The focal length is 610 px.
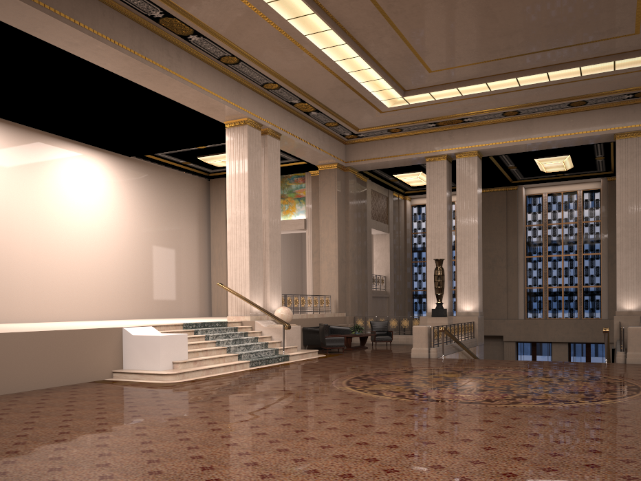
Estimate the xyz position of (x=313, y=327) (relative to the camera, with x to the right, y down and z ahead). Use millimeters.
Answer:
(-219, 2644, 18214)

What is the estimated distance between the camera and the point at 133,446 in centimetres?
560

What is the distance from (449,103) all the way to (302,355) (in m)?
8.83

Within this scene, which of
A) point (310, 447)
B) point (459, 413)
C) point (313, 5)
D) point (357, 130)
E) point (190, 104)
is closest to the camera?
point (310, 447)

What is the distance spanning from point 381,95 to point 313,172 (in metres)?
5.60

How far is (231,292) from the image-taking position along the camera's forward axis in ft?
51.2

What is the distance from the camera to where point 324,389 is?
948cm

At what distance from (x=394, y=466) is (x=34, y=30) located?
10.4m

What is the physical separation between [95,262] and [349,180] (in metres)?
9.20

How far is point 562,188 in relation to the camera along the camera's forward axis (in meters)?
26.0

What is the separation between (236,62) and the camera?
15.2m

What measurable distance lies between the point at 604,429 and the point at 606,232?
20.4 m

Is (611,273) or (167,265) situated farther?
(611,273)

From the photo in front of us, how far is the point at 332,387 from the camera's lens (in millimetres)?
9638

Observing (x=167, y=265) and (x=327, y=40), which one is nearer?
(x=327, y=40)

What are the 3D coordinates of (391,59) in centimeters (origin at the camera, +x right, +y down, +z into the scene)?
(177, -445, 1574)

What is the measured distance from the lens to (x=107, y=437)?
6013 millimetres

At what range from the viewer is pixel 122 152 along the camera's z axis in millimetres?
19920

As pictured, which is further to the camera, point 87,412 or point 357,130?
point 357,130

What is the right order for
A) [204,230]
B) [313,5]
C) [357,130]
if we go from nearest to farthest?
1. [313,5]
2. [357,130]
3. [204,230]

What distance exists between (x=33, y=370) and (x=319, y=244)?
13.8 m

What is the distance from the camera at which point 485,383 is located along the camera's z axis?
10.0 m

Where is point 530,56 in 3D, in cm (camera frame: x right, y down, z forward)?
(518, -450, 1566)
